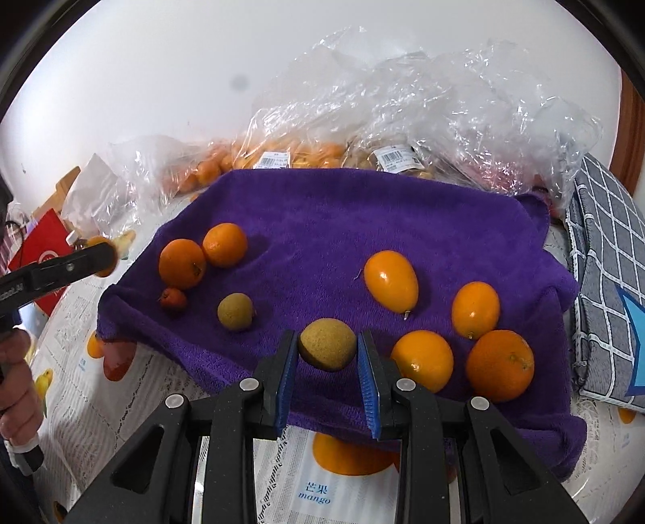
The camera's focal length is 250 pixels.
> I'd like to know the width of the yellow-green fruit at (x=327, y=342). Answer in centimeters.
Something like 2.6 centimeters.
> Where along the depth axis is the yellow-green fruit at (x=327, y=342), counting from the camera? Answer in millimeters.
Roughly 106 millimeters from the viewpoint.
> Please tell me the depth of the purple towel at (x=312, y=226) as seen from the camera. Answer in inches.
Estimated at 8.9 inches.
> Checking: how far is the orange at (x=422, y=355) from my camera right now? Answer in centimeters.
Close to 10.8 centimeters.
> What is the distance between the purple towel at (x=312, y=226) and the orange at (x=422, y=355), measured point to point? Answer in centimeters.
I'd say 15.6 centimeters.
